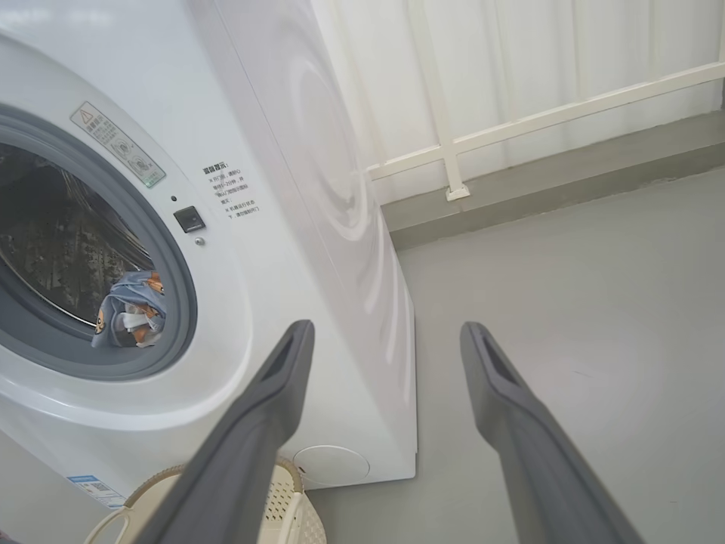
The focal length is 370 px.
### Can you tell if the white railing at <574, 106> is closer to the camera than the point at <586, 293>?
no

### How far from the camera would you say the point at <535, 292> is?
823 mm

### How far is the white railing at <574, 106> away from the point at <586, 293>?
666 mm

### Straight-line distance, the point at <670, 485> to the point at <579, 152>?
1097 mm

